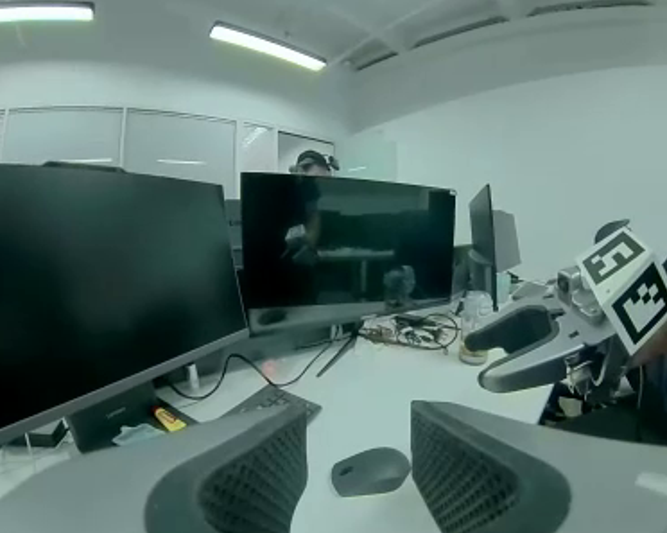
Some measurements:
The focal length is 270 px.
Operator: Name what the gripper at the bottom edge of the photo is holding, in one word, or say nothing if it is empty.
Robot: Nothing
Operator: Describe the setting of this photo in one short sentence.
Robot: It is an office with monitors and clutter on a white desk.
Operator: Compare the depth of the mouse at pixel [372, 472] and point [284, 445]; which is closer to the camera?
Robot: point [284, 445]
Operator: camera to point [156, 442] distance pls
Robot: ~0.07 m
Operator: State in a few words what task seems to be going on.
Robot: Reaching for a computer mouse
